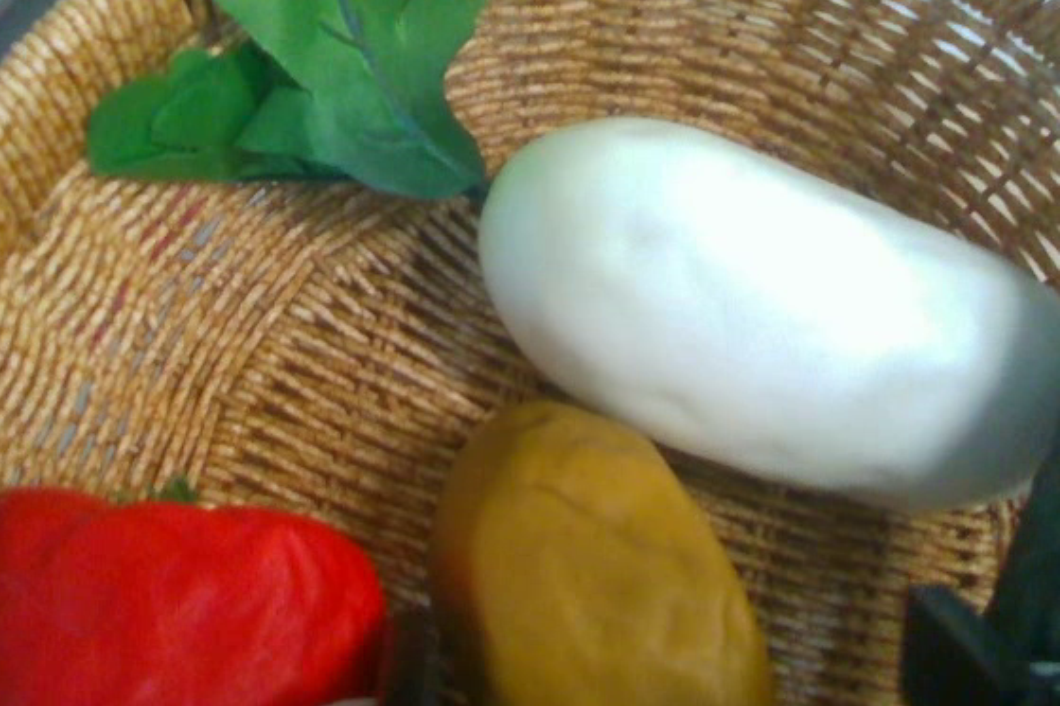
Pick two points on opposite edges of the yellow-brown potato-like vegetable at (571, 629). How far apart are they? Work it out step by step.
True span ≈ 5.1 cm
Edge pixels: (458, 664), (739, 579)
Apparent span = √((739 - 458)² + (664 - 579)²) = 294 px
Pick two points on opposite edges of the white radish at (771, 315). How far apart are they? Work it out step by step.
True span ≈ 5.7 cm
Edge pixels: (711, 459), (827, 182)
Apparent span = √((827 - 711)² + (459 - 182)²) = 300 px
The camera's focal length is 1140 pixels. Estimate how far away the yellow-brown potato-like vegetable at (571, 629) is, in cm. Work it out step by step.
Distance from the camera = focal length × true span / apparent span = 1140 × 5.1 / 294 = 19.8 cm
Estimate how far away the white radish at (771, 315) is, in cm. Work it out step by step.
Distance from the camera = focal length × true span / apparent span = 1140 × 5.7 / 300 = 21.7 cm
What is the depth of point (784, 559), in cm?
25.2
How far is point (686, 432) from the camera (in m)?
0.22
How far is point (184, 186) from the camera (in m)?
0.24
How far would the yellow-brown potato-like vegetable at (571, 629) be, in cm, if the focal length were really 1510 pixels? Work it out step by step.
Distance from the camera = focal length × true span / apparent span = 1510 × 5.1 / 294 = 26.2 cm
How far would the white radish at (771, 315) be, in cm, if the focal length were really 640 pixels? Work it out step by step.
Distance from the camera = focal length × true span / apparent span = 640 × 5.7 / 300 = 12.2 cm
